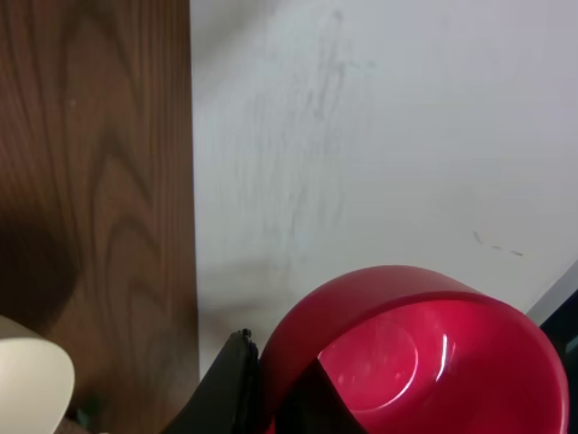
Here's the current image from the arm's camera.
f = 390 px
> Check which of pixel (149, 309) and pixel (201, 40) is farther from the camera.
pixel (149, 309)
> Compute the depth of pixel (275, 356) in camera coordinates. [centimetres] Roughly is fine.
8
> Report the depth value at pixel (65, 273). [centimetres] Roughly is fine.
36
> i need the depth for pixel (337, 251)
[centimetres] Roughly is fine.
40
